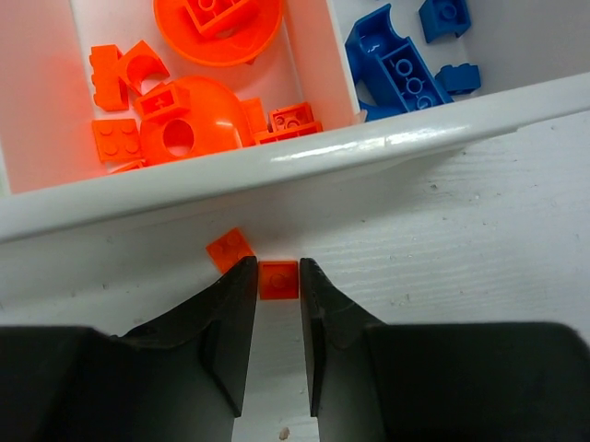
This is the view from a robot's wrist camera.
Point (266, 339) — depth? 6.1 inches
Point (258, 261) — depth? 6.1 inches
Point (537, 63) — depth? 5.0 inches
